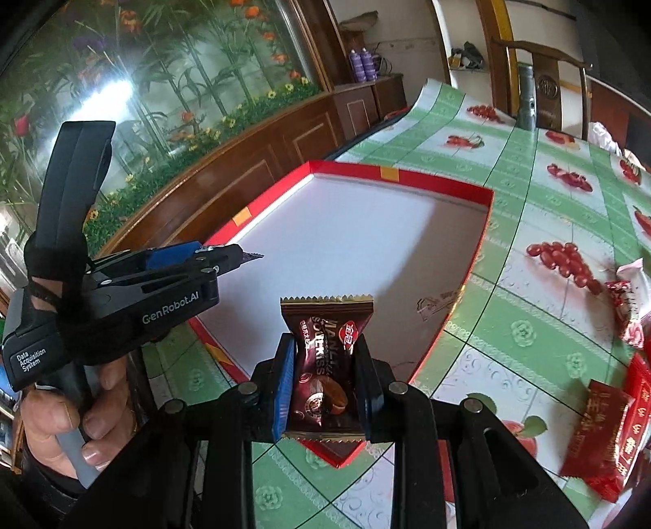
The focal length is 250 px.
farther item, the surface at x=342, y=292 vs the brown chocolate snack packet at x=325, y=366: the surface at x=342, y=292
deeper of the surface at x=327, y=236 and the surface at x=319, y=443: the surface at x=327, y=236
the surface at x=525, y=185 distance from lens: 23 centimetres
the surface at x=448, y=108 z-depth: 42 centimetres
the surface at x=433, y=224 vs the surface at x=178, y=99 closest: the surface at x=433, y=224
